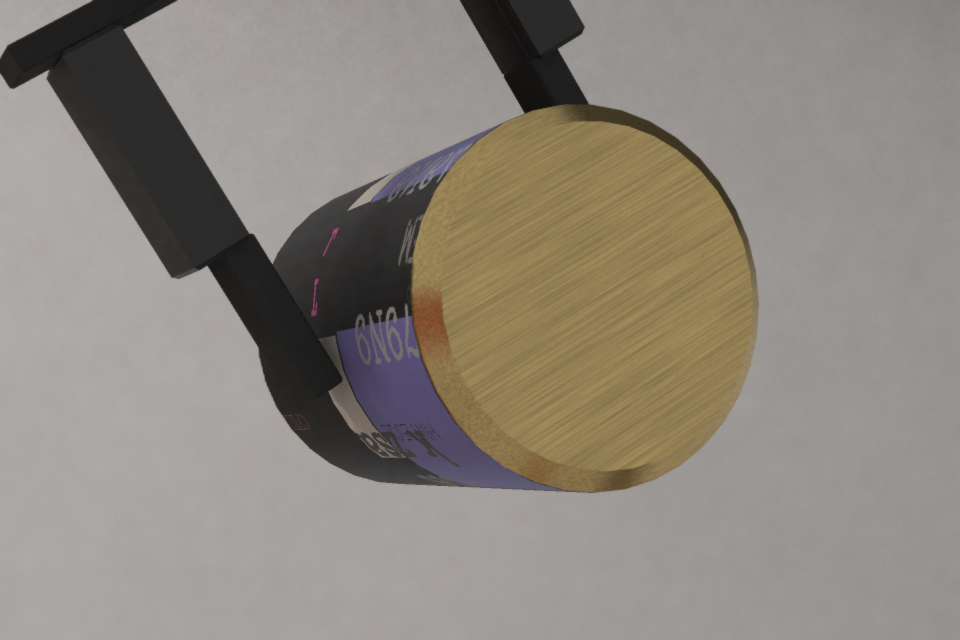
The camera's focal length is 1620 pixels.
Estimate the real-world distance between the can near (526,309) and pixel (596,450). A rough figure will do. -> The vector from the can near (526,309) to pixel (596,450) has a length of 3 cm.
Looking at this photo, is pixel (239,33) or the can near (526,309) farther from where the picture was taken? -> Given pixel (239,33) and the can near (526,309), the farther one from the lens is pixel (239,33).
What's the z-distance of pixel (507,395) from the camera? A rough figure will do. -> The distance from the camera to pixel (507,395) is 30 cm.
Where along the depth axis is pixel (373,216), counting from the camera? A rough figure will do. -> Seen from the camera, pixel (373,216) lies at a depth of 33 cm.
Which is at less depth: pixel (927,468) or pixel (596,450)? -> Weighing pixel (927,468) against pixel (596,450) for camera distance, the nearer is pixel (596,450).
